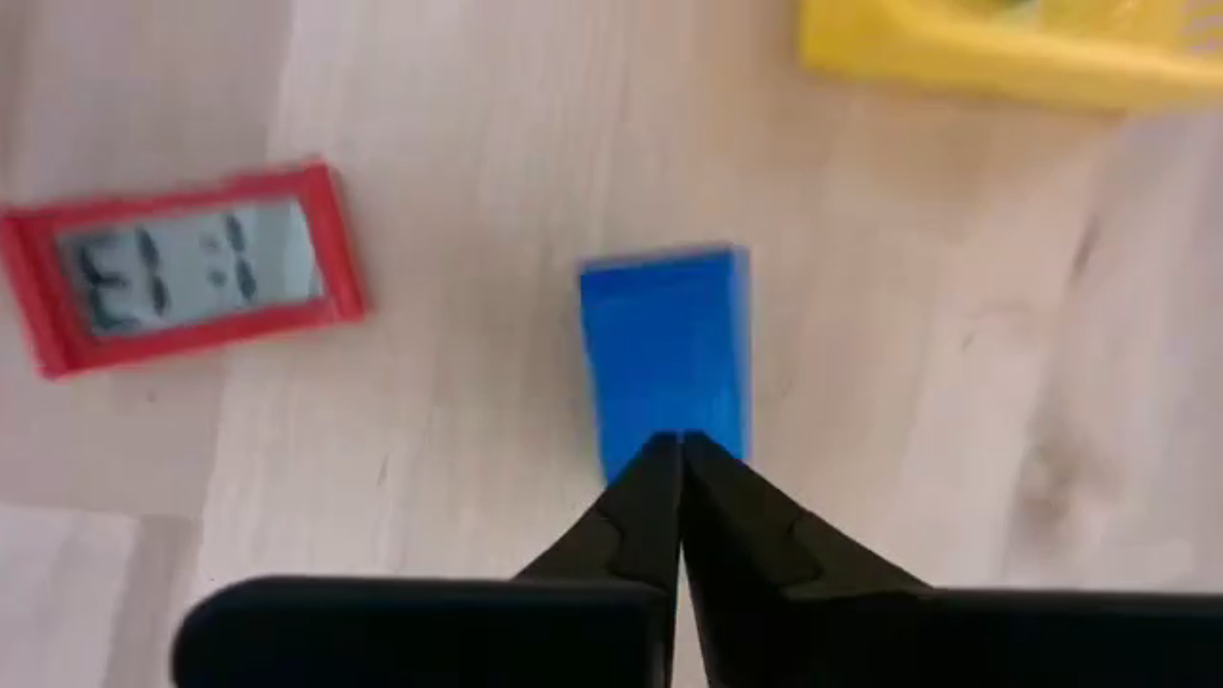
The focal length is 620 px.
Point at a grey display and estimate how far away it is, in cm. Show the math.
Position in the image: (180, 268)
Endpoints: (181, 215), (199, 322)
Size in pixels = √((199 - 181)² + (322 - 215)²) = 109 px
Physical size ≈ 2.2 cm
Depth = focal length · physical size / size in pixels = 620 · 2.2 / 109 = 12.5 cm
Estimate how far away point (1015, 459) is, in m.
0.204
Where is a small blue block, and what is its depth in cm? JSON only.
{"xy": [660, 344], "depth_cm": 14.4}
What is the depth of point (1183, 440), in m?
0.222
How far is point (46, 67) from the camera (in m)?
0.128
